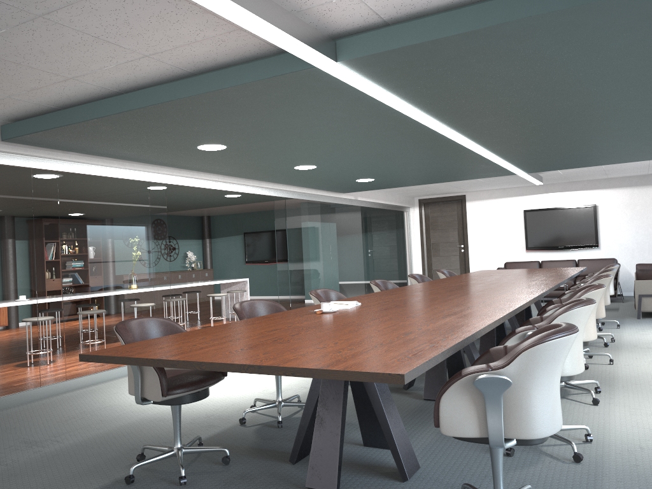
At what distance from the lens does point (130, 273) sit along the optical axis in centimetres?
545

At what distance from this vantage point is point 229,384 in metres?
4.75

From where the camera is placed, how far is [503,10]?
2495mm

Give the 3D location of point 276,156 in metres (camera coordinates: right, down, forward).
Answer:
(-0.49, -0.86, 5.52)

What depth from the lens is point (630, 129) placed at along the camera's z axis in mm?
5082

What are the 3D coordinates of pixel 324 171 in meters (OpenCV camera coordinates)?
(-0.02, -0.87, 6.71)

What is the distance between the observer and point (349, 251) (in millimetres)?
9624

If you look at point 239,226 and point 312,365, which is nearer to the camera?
point 312,365

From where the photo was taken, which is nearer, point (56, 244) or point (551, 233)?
point (56, 244)

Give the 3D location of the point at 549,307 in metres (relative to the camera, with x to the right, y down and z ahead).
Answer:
(1.46, 0.41, 3.68)

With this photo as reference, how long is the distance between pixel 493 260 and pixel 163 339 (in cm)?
995

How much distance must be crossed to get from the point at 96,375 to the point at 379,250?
6.57 meters

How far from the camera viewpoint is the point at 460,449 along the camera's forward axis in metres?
2.95

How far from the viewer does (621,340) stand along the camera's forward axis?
19.2 ft

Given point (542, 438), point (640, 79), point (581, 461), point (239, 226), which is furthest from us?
point (239, 226)

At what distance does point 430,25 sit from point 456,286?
2.85 metres

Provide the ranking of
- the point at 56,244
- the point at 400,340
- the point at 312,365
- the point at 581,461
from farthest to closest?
the point at 56,244 > the point at 581,461 > the point at 400,340 > the point at 312,365

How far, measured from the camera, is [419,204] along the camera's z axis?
12.3 meters

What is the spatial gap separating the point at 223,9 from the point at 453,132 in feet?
9.64

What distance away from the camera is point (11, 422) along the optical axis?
12.8 ft

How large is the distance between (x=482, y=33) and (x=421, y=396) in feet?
8.26

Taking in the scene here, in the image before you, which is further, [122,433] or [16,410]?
[16,410]

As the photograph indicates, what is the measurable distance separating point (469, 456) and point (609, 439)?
789 millimetres
